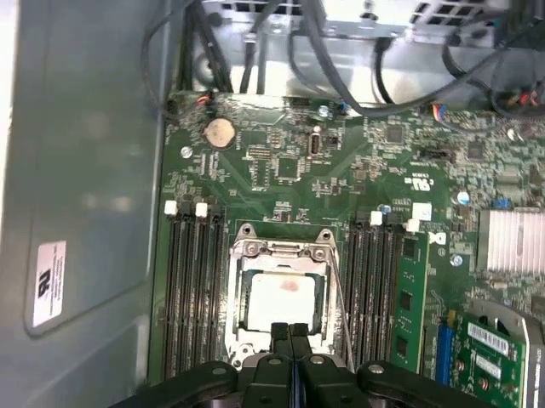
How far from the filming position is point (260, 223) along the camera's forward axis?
23.7 centimetres

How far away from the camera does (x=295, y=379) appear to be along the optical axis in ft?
0.37

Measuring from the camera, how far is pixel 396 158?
23.7 cm

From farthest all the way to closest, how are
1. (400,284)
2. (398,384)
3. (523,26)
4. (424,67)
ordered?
(424,67)
(400,284)
(523,26)
(398,384)

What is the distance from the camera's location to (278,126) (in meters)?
0.24

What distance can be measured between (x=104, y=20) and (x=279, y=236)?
0.517ft

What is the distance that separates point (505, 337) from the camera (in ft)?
0.58

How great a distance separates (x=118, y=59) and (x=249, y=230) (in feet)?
0.43

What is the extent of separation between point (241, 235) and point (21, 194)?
0.14 meters

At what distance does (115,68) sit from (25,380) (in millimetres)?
137

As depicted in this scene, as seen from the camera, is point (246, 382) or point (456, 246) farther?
point (456, 246)

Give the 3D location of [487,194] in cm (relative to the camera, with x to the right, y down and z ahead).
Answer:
(15.3, -1.0, 23.6)

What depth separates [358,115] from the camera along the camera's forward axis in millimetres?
238

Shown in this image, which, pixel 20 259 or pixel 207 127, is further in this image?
pixel 207 127

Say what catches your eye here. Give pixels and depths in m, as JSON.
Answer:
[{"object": "cpu", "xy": [279, 300], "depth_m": 0.227}, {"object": "cover", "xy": [278, 247], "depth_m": 0.230}]

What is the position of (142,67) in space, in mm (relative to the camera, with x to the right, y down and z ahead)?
(-76, -83, 199)

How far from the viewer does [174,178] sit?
23.8 cm

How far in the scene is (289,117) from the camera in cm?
23.8
